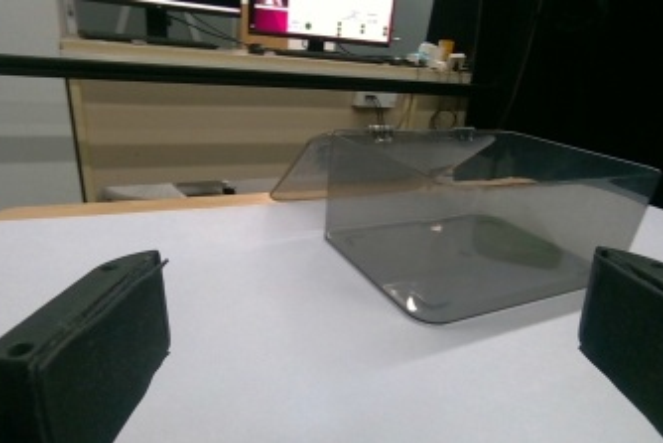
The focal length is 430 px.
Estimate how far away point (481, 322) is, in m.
0.30
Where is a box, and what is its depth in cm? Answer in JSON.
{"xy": [475, 213], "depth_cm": 25.8}
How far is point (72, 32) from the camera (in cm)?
136.3
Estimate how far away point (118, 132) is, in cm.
132.9
